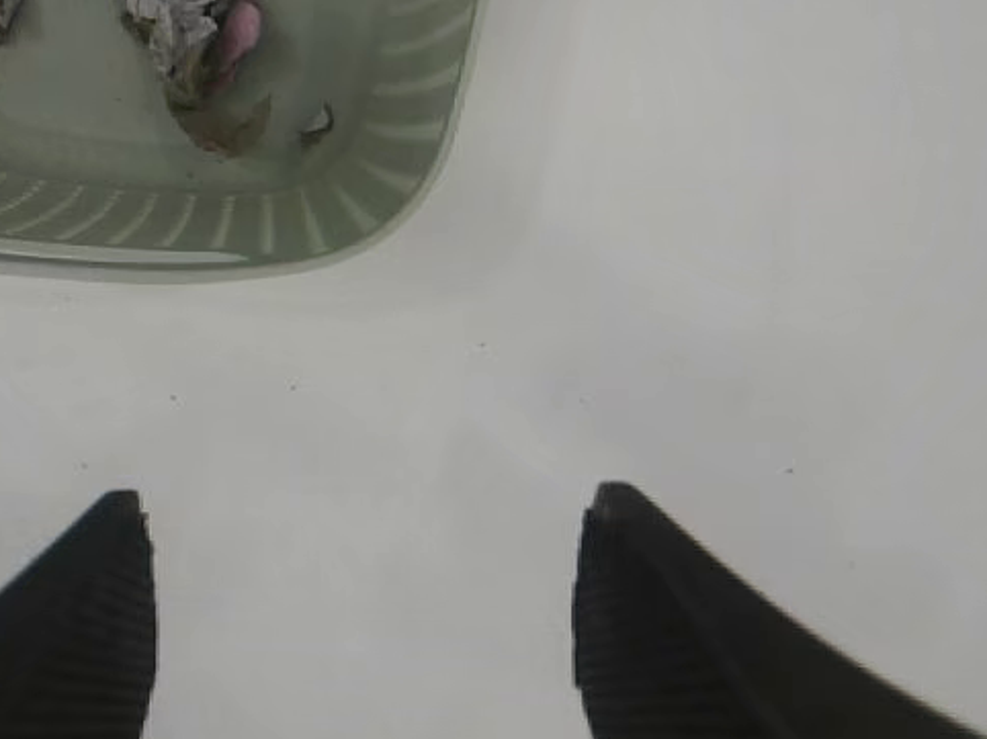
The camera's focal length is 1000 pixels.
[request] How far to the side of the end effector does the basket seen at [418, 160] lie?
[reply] right 1.3 cm
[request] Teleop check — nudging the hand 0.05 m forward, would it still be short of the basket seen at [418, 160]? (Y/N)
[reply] Y
